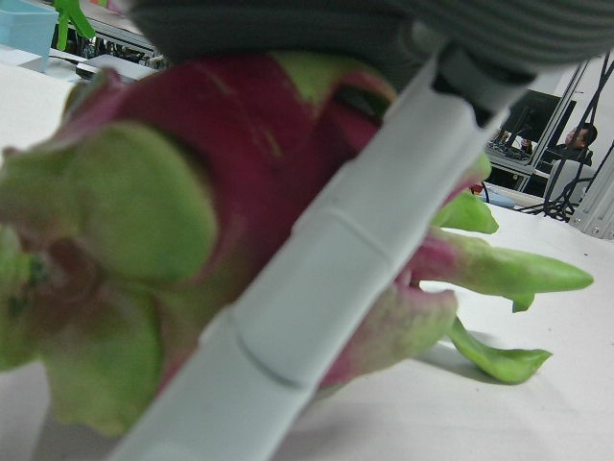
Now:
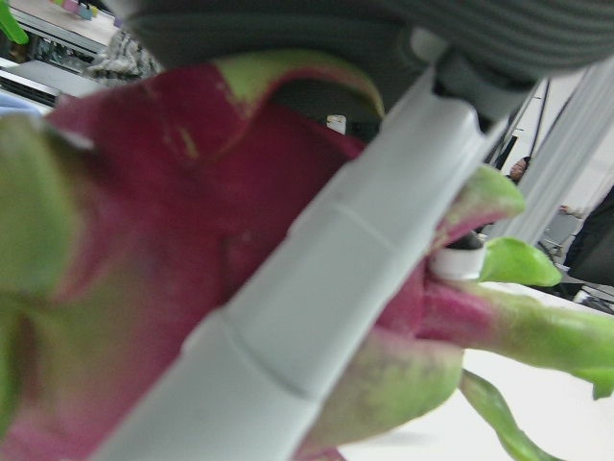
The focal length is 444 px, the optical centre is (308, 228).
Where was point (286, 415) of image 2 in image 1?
moved
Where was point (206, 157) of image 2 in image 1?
moved
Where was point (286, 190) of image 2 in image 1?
out of view
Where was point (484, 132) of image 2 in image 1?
on the gripper
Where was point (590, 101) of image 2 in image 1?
out of view
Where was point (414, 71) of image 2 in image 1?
on the gripper
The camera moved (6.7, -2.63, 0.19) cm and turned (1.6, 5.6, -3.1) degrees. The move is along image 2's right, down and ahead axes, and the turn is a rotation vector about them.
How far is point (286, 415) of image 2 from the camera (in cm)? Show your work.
Match in image 1: it moved, so can't triangulate
Depth ≈ 6.5 cm
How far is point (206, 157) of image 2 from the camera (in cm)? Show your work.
Match in image 1: it moved, so can't triangulate
Depth ≈ 9.0 cm
